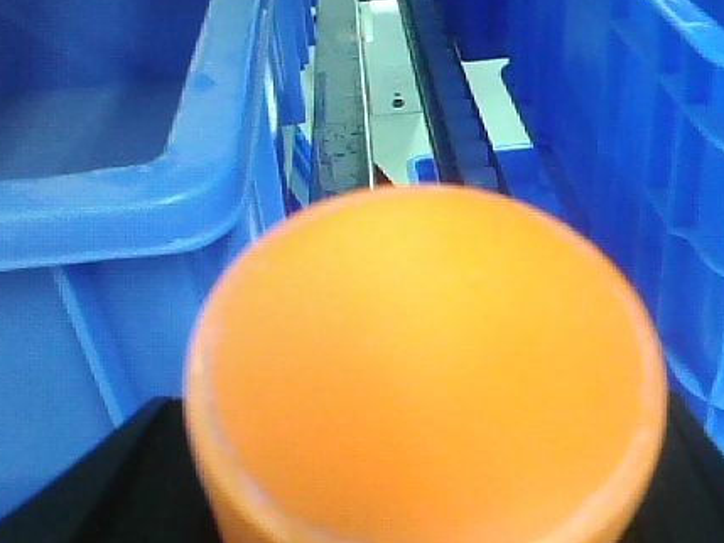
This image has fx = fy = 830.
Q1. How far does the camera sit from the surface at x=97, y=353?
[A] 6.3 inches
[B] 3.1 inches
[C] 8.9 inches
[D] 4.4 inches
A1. C

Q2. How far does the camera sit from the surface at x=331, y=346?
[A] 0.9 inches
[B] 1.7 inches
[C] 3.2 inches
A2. C

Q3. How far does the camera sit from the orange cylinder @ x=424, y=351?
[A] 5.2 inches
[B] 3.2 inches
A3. B

